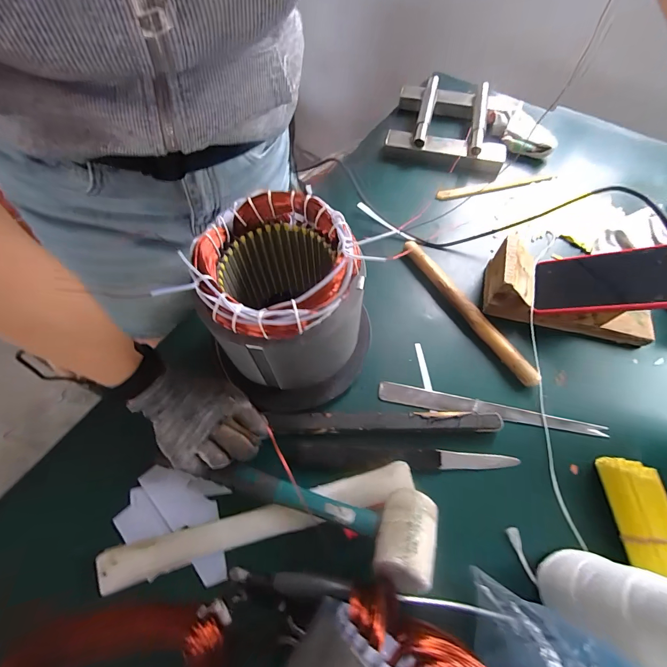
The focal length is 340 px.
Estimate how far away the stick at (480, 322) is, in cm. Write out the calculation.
Edge pixels: (404, 244), (537, 385)
True size across the view ≈ 25.6 cm
Apparent size = √((537 − 404)² + (385 − 244)²) = 194 px
Distance = focal length × true size / apparent size = 340 × 25.6 / 194 = 44.9 cm
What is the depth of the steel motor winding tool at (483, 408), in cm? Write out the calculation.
Edge pixels: (378, 389), (608, 436)
True size across the view ≈ 27.5 cm
Apparent size = √((608 − 378)² + (436 − 389)²) = 235 px
Distance = focal length × true size / apparent size = 340 × 27.5 / 235 = 39.8 cm
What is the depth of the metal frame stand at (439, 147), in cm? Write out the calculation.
Edge pixels: (386, 135), (506, 156)
True size across the view ≈ 21.7 cm
Apparent size = √((506 − 386)² + (156 − 135)²) = 122 px
Distance = focal length × true size / apparent size = 340 × 21.7 / 122 = 60.5 cm
